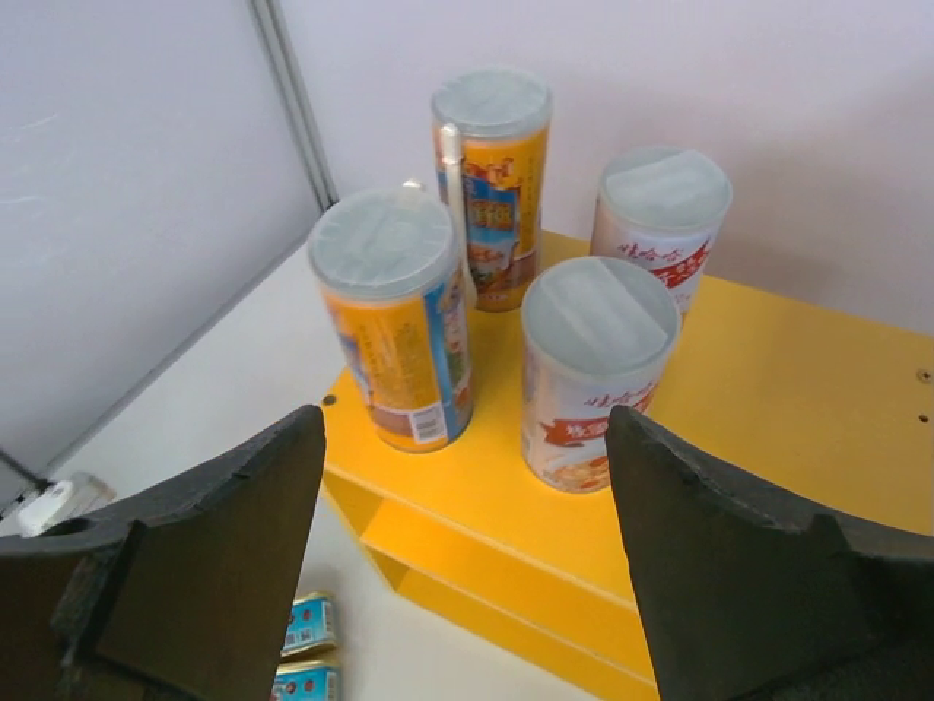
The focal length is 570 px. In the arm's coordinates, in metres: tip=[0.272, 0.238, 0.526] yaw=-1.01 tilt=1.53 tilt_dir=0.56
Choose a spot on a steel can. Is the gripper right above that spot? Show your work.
Steel can: pixel (498, 105)
Where the gripper would land: (497, 674)
Offset right in the picture ~ 0.016 m
Offset up in the picture ~ 0.205 m
Picture right, in the arm's axes = (cos(yaw), sin(yaw)) = (cos(-1.01), sin(-1.01)) = (0.532, -0.847)
Picture up, in the arm's axes = (-sin(yaw), cos(yaw)) = (0.847, 0.532)
Move = offset right * picture right + offset up * picture up = 0.016 * (0.532, -0.847) + 0.205 * (0.847, 0.532) = (0.182, 0.096) m
Goal = tip + move = (0.272, 0.238) + (0.182, 0.096) = (0.454, 0.334) m
Length of the move = sqrt(0.182**2 + 0.096**2) = 0.206 m
Lined up (within 0.02 m)? 0.206 >= 0.02, so no
